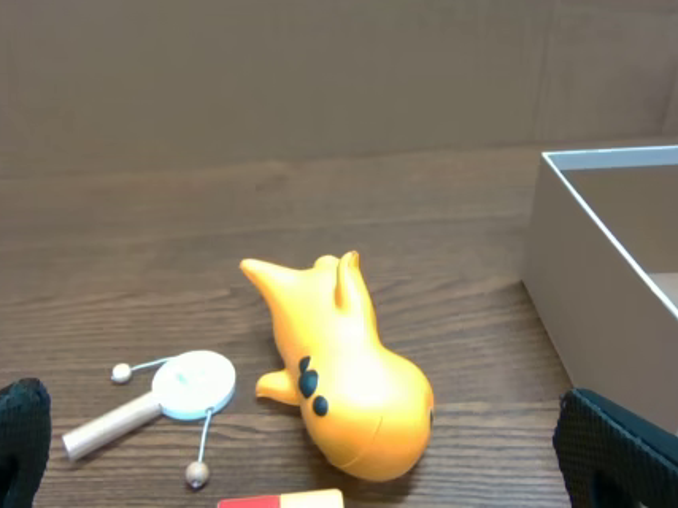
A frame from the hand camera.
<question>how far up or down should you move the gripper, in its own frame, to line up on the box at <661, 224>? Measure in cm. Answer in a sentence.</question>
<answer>Go 8.3cm down.</answer>
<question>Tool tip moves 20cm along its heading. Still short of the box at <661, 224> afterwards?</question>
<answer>Yes</answer>
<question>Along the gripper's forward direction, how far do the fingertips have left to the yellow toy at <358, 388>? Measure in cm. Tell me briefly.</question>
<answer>Approximately 10.8cm.</answer>
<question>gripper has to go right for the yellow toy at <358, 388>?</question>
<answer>Yes</answer>
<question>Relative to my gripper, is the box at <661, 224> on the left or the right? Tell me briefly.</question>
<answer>right</answer>
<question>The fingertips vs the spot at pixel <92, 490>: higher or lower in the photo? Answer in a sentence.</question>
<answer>The fingertips are higher in the photo.</answer>
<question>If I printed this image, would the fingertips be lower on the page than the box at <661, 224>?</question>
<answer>Yes.</answer>
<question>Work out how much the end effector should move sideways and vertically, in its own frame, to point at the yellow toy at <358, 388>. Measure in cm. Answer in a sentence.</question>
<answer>Shift 2.3cm to the right and 9.9cm down.</answer>
